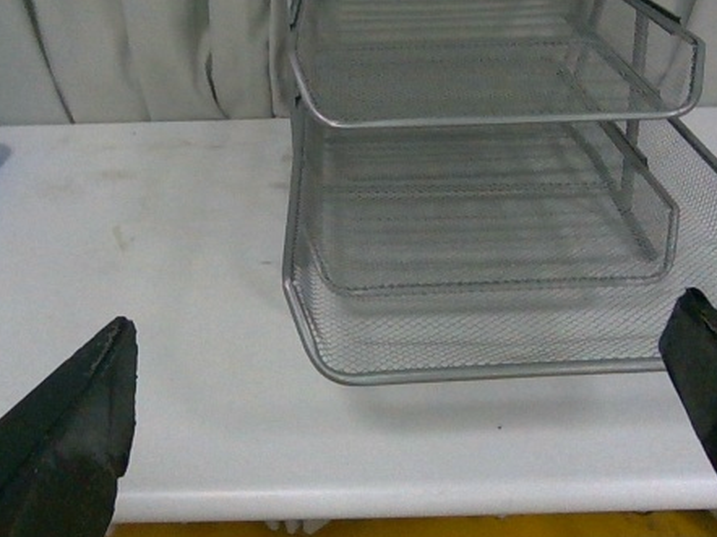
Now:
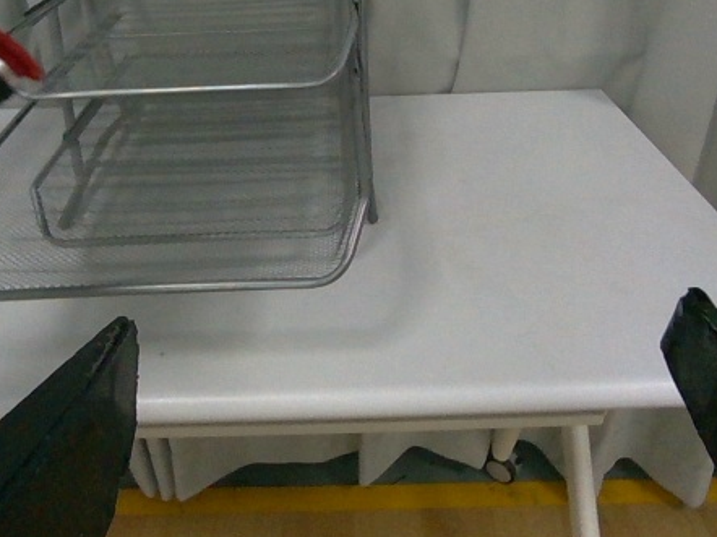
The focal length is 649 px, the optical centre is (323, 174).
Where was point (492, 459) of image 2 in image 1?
hidden
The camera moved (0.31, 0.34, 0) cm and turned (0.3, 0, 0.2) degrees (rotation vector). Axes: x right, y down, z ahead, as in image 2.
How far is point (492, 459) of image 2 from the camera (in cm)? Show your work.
Same point in image 1: hidden, so can't triangulate
Depth ≈ 95.7 cm
